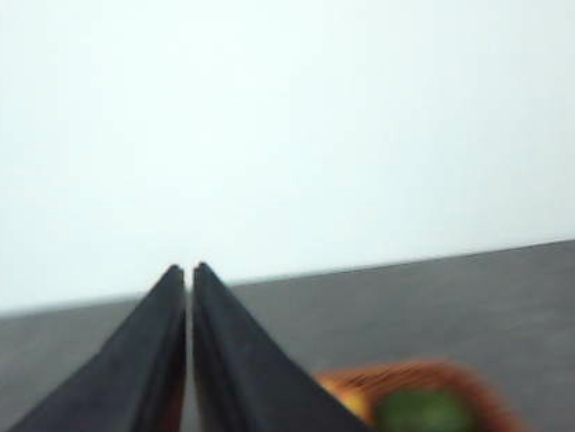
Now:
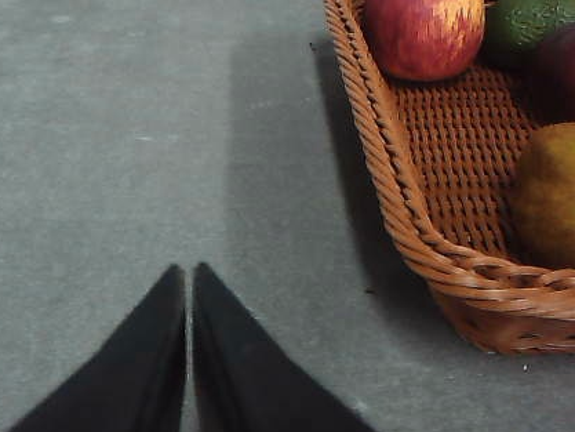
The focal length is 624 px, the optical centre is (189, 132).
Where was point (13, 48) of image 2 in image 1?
out of view
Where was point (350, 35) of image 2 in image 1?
out of view
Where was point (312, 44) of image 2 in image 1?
out of view
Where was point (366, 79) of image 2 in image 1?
out of view
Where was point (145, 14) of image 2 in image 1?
hidden
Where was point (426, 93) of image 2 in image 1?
out of view
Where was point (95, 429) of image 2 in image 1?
on the gripper
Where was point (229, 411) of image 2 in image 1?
on the gripper
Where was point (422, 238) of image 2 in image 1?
out of view
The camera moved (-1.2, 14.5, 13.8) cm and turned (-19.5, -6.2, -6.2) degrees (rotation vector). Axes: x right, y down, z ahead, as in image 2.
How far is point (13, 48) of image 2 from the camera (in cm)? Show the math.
Match in image 1: out of view, so can't triangulate
Depth ≈ 49.0 cm
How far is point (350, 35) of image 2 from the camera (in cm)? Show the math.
Match in image 1: out of view, so can't triangulate
Depth ≈ 34.4 cm
